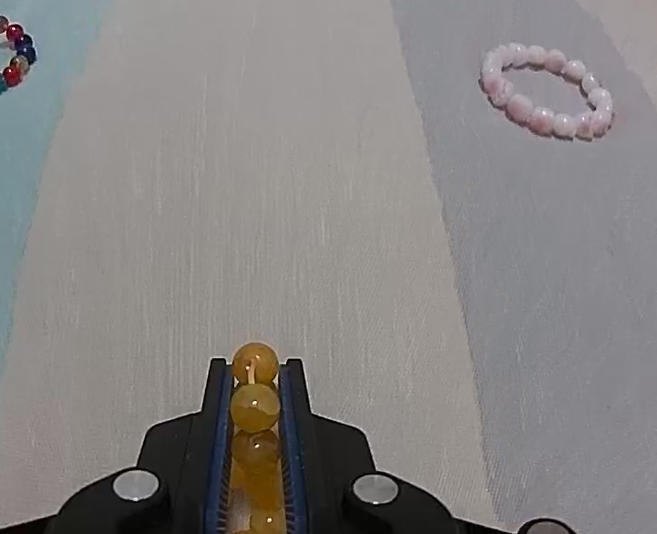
camera depth of the surface at 492,320 ... 7.1 inches.
the surface at 579,337–the surface at 364,226 distance ... 3.4 inches.
farther target (the surface at 364,226, the surface at 497,48) ... The surface at 497,48.
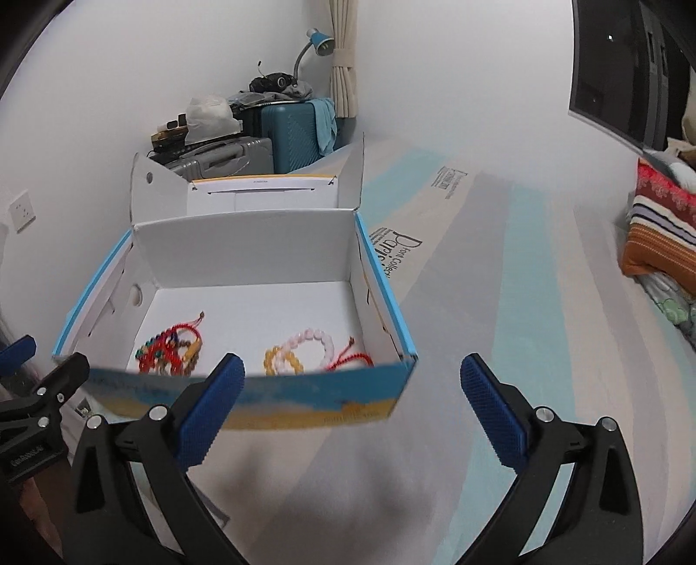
camera depth of the surface at 356,126 ... 45.4 inches.
the surface at 478,148–the surface at 275,167 distance ... 32.9 inches.
farther target (the surface at 478,148, the surface at 581,336) ... The surface at 478,148.
